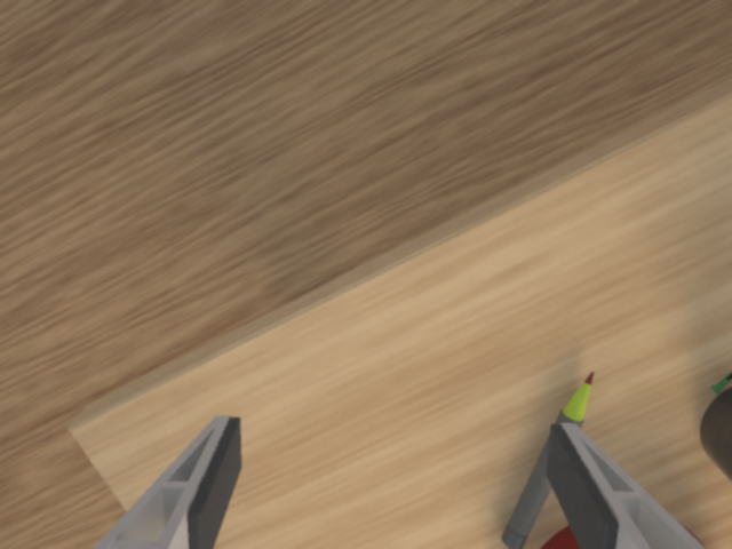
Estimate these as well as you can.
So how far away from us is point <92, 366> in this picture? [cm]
Approximately 114.4 cm
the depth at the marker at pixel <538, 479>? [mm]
Approximately 330 mm
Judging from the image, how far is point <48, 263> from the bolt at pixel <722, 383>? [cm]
Approximately 103.9 cm
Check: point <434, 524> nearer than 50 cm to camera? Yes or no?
Yes
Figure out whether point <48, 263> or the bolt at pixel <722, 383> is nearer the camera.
The bolt at pixel <722, 383>
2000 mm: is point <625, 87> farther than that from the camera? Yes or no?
No
